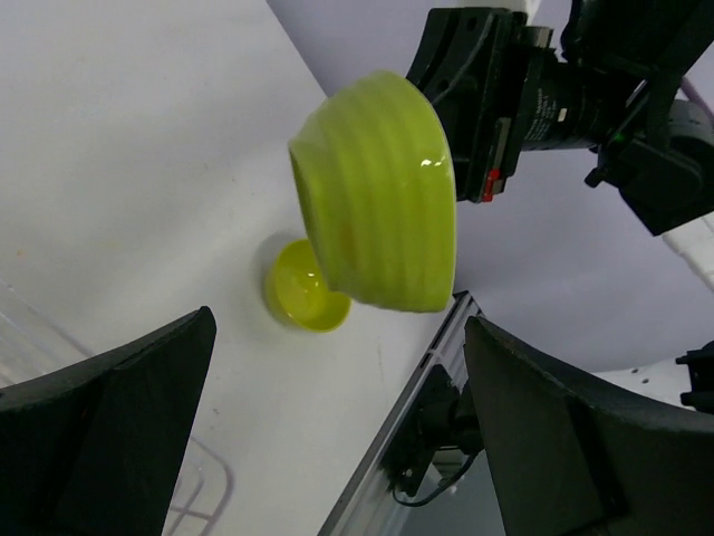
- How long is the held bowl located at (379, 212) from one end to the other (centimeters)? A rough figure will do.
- 10 centimetres
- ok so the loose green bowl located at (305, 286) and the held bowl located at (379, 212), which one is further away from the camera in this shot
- The loose green bowl
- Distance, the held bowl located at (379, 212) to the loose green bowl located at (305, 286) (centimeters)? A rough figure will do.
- 40 centimetres
